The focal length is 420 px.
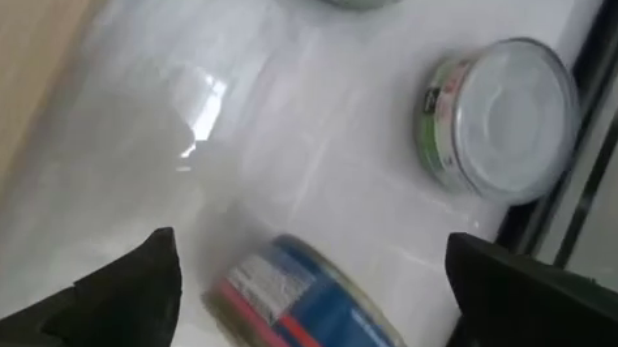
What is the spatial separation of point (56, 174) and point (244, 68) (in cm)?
8.9

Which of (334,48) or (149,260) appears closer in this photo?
(149,260)

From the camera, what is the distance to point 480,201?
25.4cm

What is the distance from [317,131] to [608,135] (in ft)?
0.632

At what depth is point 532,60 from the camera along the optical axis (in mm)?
207

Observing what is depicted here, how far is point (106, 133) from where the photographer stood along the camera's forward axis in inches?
6.50

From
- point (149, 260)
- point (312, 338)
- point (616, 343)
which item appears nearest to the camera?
point (616, 343)

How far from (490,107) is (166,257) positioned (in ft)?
0.555

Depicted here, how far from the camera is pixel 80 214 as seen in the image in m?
0.164

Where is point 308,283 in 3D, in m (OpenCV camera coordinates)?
(-0.001, 0.038, 0.144)

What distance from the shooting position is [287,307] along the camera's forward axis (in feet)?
0.461

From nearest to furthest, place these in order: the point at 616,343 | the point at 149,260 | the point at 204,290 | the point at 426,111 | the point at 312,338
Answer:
1. the point at 616,343
2. the point at 149,260
3. the point at 312,338
4. the point at 204,290
5. the point at 426,111

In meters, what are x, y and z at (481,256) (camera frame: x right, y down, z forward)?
(0.038, 0.018, 0.095)

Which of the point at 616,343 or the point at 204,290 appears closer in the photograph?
the point at 616,343

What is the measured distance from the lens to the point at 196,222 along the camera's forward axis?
185mm

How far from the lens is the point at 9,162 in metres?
0.117

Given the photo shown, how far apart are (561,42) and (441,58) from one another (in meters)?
0.093

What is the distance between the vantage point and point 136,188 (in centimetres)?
17.2

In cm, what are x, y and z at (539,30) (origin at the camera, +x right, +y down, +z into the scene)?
(13.6, -8.4, 25.8)

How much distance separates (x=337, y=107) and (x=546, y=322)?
147 mm

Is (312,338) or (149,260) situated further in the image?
(312,338)

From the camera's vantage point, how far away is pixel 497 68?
201mm

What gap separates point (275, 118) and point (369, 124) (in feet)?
0.167
